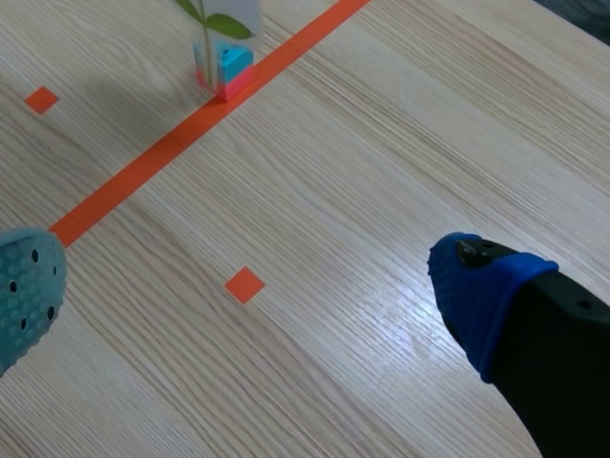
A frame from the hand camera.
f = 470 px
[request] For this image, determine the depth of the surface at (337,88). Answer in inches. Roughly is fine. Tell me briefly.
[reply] The surface at (337,88) sits 15 in from the camera.
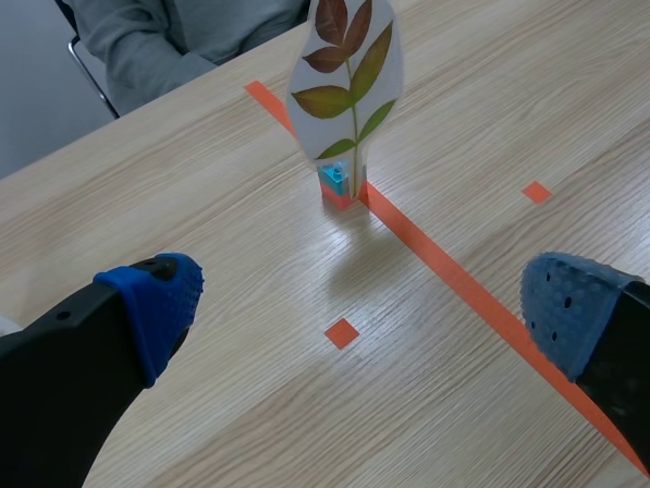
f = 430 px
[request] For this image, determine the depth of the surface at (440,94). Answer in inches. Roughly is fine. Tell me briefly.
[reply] The surface at (440,94) sits 19 in from the camera.
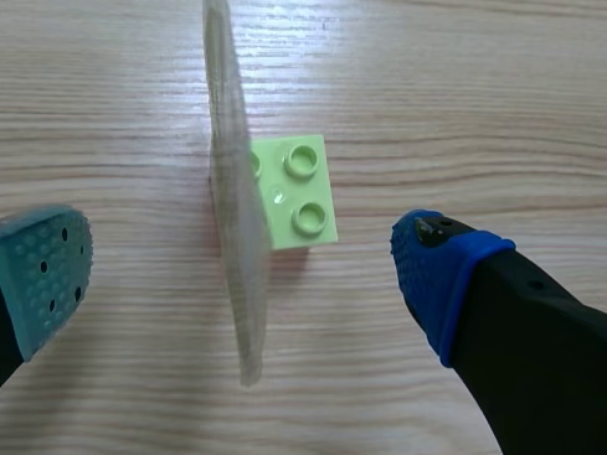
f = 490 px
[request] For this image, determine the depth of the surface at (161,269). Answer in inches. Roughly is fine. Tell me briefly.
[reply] The surface at (161,269) sits 7 in from the camera.
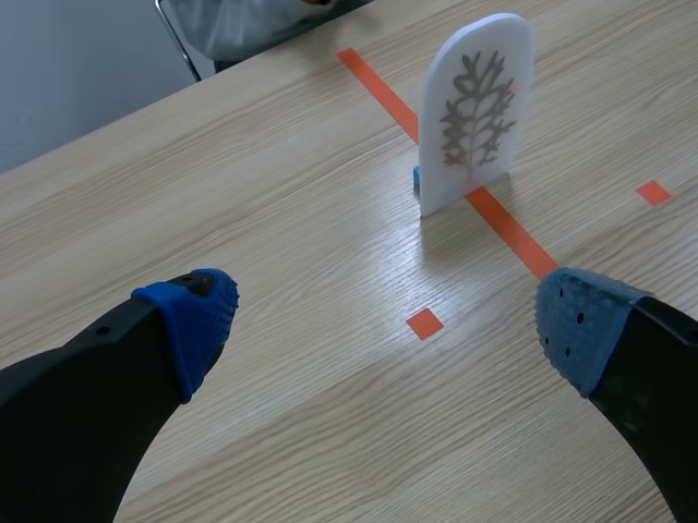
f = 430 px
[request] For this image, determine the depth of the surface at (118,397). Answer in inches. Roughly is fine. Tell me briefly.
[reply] The surface at (118,397) sits 3 in from the camera.
